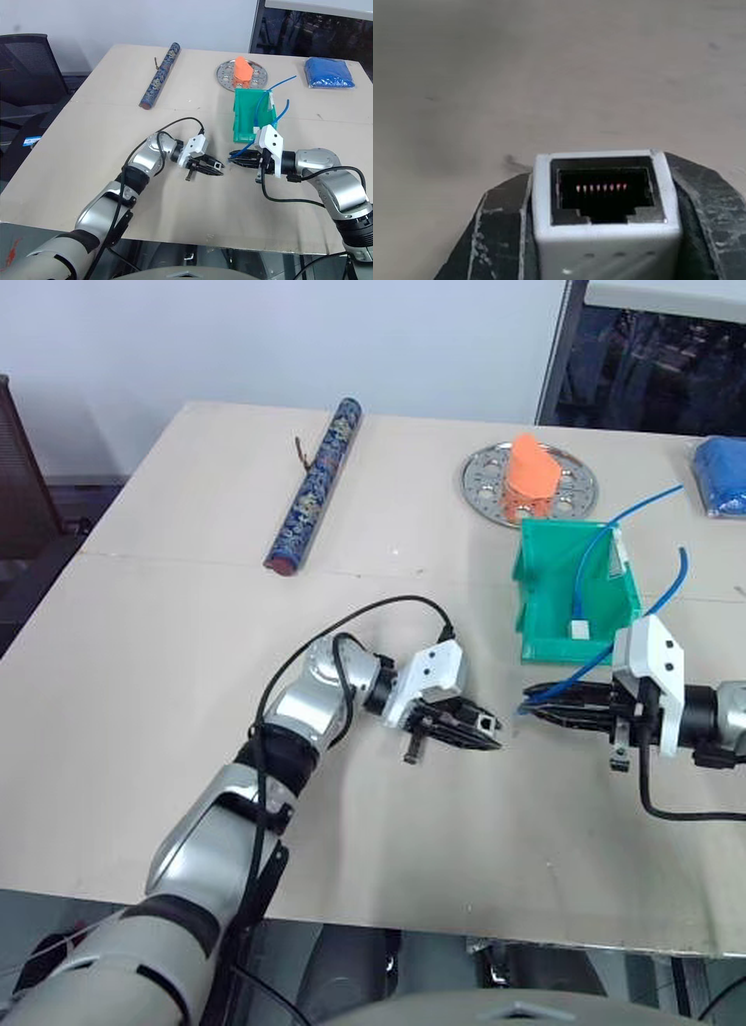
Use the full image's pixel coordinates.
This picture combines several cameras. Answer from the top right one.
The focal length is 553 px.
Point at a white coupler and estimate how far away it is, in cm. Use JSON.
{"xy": [603, 253], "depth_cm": 7.3}
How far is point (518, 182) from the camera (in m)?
0.081
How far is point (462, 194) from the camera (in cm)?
10.9
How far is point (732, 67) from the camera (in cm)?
14.2
